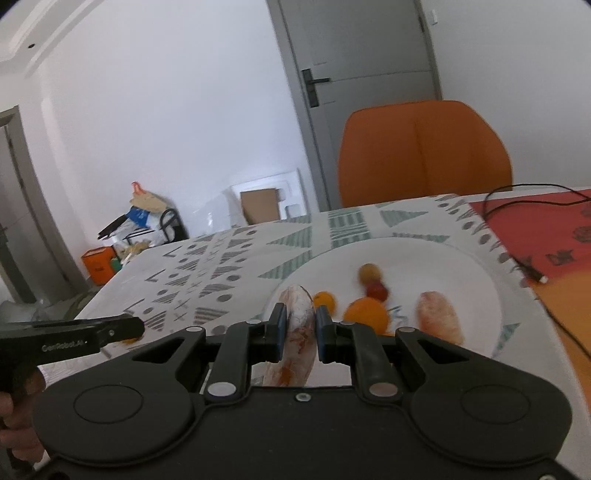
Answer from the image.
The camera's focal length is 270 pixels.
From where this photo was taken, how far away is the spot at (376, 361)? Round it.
7 cm
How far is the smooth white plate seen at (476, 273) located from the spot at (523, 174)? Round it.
94 cm
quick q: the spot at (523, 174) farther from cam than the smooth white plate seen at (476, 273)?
Yes
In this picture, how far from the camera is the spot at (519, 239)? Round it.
30 cm
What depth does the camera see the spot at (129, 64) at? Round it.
135 cm
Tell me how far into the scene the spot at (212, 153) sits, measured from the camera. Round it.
167 cm
